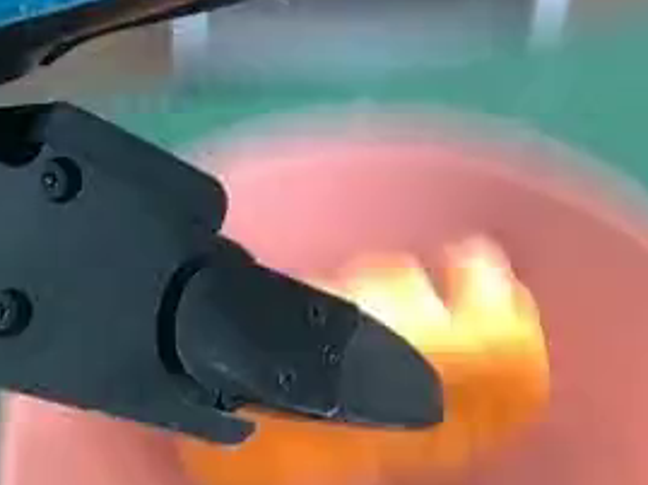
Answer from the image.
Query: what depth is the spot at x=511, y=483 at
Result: 27.9cm.
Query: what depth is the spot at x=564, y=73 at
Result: 47.0cm.
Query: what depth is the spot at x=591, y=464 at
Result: 27.1cm.
